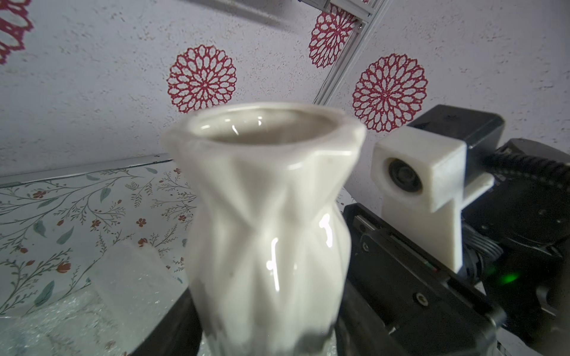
Weighing the spot at pixel column 172, row 310 against the spot at pixel column 64, row 60 for camera distance, the nearer is the spot at pixel column 172, row 310.
From the spot at pixel column 90, row 102 to the spot at pixel column 172, row 310 it is 17.4 inches.
The distance of the spot at pixel column 350, row 74 from the spot at pixel column 204, row 60 is about 19.4 inches.
In the real scene, the spot at pixel column 64, row 60 and the spot at pixel column 317, row 337 are separated by 18.1 inches, point to point.
The spot at pixel column 317, row 337 appears at a camera distance of 2.8 inches.
